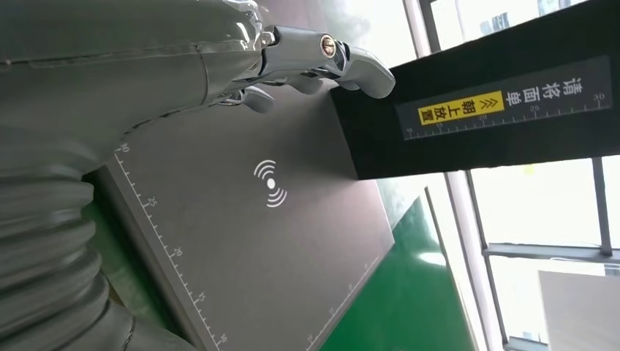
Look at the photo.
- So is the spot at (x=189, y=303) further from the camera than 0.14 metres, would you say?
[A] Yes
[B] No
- A
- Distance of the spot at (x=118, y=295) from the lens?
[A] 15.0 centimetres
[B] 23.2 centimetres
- B
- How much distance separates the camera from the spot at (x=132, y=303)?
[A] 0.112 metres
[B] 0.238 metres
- B
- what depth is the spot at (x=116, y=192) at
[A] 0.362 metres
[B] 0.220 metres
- B
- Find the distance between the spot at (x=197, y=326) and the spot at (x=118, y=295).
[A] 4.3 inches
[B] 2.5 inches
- B
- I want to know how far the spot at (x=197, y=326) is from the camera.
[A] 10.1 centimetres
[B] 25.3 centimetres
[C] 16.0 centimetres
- B
